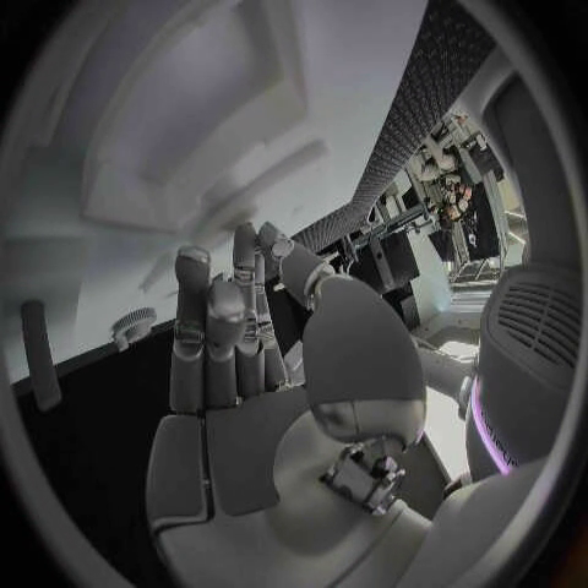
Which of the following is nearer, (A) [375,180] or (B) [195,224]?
(B) [195,224]

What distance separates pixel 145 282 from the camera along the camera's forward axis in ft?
0.356

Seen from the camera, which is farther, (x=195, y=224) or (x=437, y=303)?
(x=437, y=303)

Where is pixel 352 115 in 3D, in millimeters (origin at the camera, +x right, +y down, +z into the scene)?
(35, -81, 69)

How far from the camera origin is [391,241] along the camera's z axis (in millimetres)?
1080

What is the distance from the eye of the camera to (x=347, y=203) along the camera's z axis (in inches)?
9.62

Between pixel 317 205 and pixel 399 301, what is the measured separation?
135.60 inches

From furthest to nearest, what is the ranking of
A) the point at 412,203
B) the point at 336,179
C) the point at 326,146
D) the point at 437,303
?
the point at 437,303
the point at 412,203
the point at 336,179
the point at 326,146

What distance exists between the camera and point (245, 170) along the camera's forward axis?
0.076 metres

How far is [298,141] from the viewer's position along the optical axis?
7.4 cm

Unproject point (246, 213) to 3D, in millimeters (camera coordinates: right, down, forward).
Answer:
(-31, -45, 109)

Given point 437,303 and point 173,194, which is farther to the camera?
point 437,303

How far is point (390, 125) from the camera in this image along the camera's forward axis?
92mm

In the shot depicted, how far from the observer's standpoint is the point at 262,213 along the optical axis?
12.1cm

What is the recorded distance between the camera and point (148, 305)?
156 millimetres

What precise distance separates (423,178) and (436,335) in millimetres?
2142

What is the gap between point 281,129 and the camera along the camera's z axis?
61 millimetres

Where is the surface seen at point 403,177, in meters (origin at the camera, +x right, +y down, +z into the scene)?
(1.738, -1.431, 1.926)

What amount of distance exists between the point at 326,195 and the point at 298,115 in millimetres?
110

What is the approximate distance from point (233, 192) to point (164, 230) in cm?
4.6

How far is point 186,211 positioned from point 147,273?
6.6 centimetres

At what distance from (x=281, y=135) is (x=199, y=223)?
0.067 meters

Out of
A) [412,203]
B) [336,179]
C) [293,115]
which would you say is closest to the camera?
[293,115]
